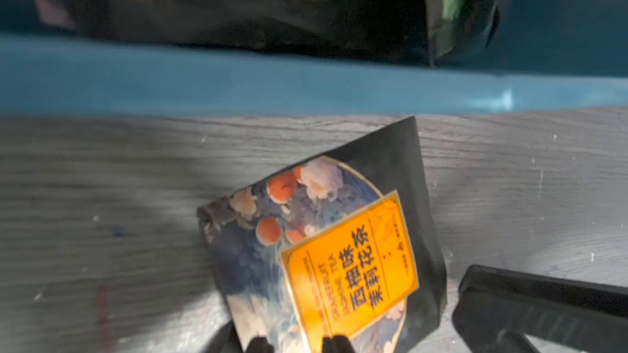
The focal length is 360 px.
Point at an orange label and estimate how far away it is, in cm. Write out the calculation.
Location: (349, 270)
Edges: (329, 228), (378, 317)
Apparent size = sqrt((378 - 329)^2 + (317 - 228)^2) = 102 px
Physical size: about 3.7 cm
Depth = focal length * physical size / apparent size = 360 * 3.7 / 102 = 13.1 cm
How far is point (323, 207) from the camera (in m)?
0.119
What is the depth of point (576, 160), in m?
0.212
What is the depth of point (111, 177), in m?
0.093
